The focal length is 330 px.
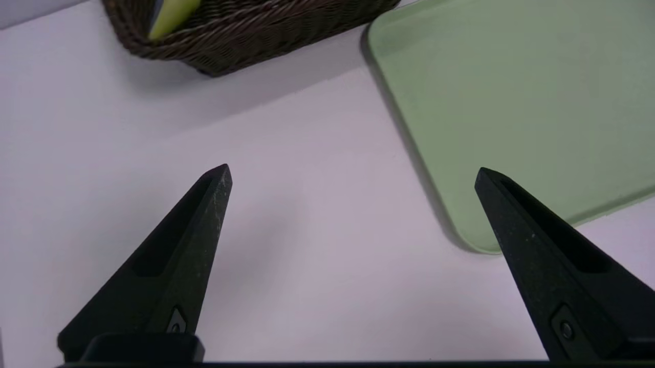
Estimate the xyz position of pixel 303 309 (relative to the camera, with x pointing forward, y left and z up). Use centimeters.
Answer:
(29.4, 2.1, -11.0)

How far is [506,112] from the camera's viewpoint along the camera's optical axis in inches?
12.69

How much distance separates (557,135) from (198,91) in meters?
0.366

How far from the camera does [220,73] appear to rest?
1.147ft

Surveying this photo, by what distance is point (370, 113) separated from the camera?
33.5 centimetres

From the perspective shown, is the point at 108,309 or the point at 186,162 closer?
the point at 108,309

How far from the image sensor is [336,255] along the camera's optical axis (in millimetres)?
304

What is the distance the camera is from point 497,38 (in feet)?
1.123

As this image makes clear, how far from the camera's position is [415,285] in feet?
0.960

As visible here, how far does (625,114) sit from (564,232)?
0.328 m

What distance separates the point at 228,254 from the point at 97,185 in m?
0.159

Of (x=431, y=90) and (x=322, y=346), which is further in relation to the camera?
(x=431, y=90)

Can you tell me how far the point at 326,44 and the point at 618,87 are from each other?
29.4 centimetres

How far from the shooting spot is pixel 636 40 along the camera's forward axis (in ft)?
1.085

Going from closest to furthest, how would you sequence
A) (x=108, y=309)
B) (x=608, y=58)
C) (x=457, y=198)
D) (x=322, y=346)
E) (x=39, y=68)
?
1. (x=108, y=309)
2. (x=322, y=346)
3. (x=457, y=198)
4. (x=608, y=58)
5. (x=39, y=68)

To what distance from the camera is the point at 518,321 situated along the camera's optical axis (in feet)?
0.918

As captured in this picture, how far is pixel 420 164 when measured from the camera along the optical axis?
0.318 metres

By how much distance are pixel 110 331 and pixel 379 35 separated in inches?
14.20

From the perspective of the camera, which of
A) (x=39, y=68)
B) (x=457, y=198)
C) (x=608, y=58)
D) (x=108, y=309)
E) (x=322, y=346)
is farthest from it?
(x=39, y=68)

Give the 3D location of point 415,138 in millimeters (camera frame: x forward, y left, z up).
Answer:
(323, -87, 47)

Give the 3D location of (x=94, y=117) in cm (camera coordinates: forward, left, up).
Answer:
(35.5, 25.2, 7.4)

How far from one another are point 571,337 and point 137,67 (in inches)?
16.97
